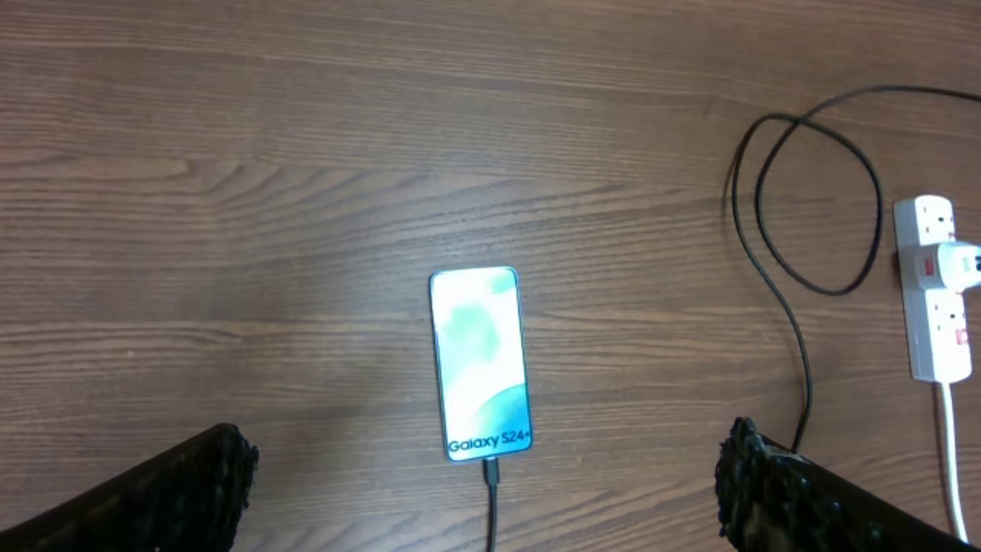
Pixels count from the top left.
Query: Hey, is the phone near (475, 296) within 20 inches of your fingertips right now?
Result: Yes.
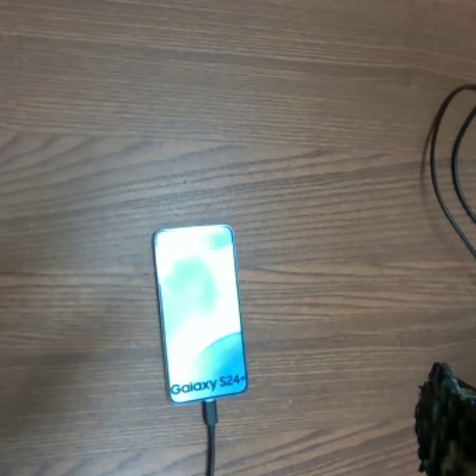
Query: Hey, is the phone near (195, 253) within 20 inches of your fingertips right now?
Result: Yes.
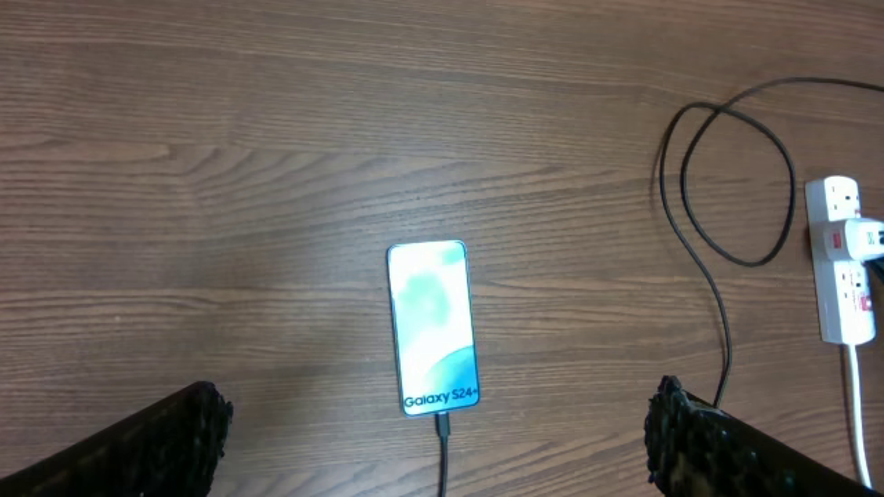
Query: Hey, is the phone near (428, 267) within 20 inches of your fingertips right now?
Result: Yes.
